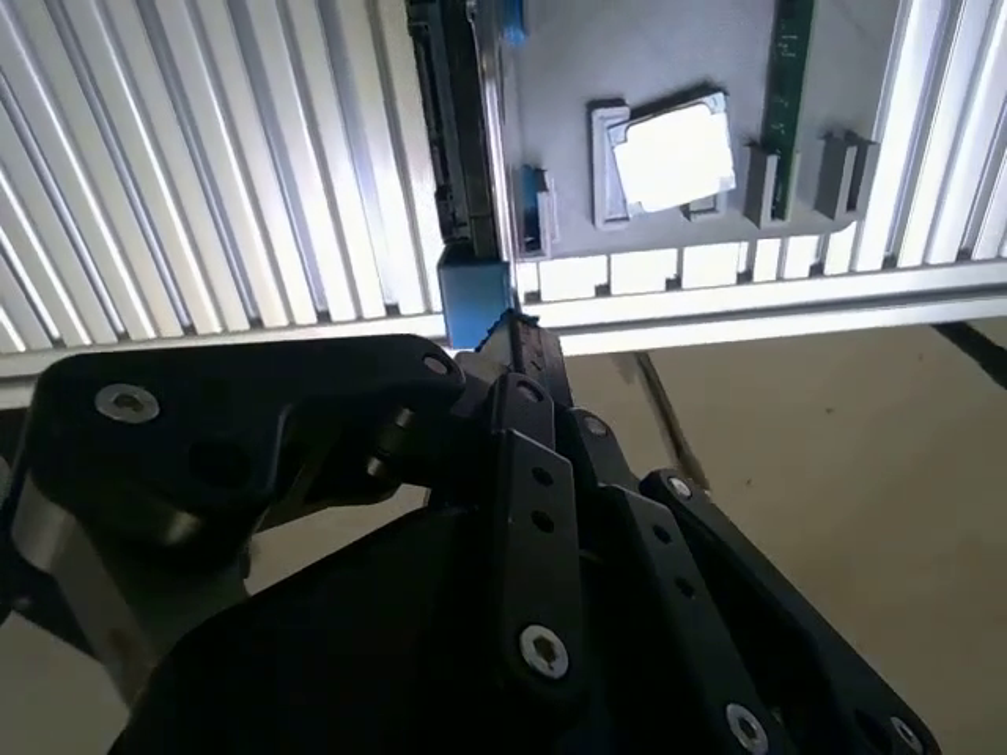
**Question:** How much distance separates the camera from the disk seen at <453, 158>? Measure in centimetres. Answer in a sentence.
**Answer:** The camera sees the disk seen at <453, 158> at a depth of 16.2 centimetres.

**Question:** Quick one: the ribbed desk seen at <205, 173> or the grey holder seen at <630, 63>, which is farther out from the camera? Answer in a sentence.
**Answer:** Between the grey holder seen at <630, 63> and the ribbed desk seen at <205, 173>, the one lying at greater depth is the ribbed desk.

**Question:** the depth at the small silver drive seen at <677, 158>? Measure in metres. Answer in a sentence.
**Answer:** The distance from the camera to the small silver drive seen at <677, 158> is 0.292 metres.

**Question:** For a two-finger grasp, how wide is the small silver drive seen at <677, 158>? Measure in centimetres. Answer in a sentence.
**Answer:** For the small silver drive seen at <677, 158>, the width is 5.4 centimetres.

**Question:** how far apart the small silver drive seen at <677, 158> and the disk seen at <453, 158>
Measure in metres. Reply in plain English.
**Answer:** Straight-line distance, the small silver drive seen at <677, 158> to the disk seen at <453, 158>: 0.167 metres.

